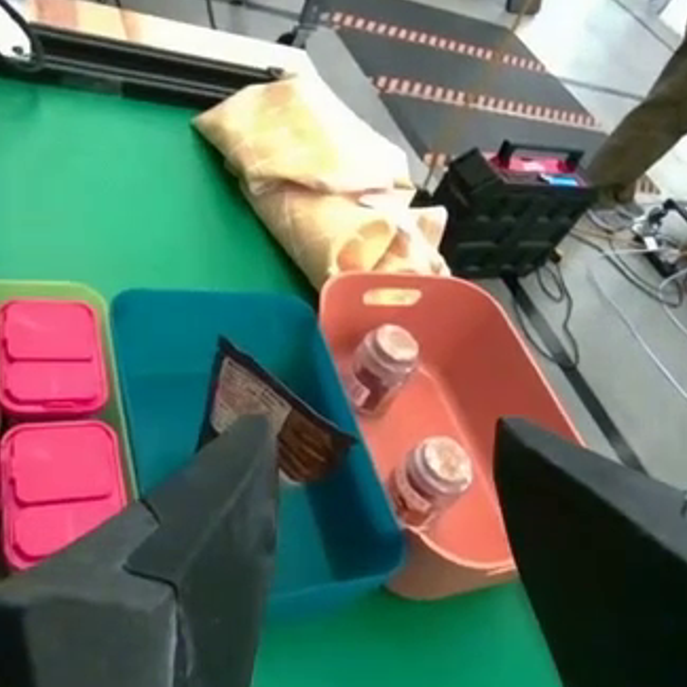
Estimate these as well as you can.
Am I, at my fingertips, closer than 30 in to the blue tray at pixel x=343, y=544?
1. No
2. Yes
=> 2. Yes
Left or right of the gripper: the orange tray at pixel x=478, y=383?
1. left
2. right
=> 2. right
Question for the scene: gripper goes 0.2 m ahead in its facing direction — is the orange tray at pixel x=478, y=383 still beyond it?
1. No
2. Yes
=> 2. Yes
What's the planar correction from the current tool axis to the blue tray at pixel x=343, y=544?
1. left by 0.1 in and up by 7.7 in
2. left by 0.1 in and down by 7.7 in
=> 2. left by 0.1 in and down by 7.7 in
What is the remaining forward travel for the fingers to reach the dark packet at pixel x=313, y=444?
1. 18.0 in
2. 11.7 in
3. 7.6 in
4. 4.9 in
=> 3. 7.6 in
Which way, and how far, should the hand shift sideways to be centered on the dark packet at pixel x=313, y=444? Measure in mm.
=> Left by 18 mm
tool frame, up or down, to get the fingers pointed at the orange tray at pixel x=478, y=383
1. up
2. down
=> 2. down
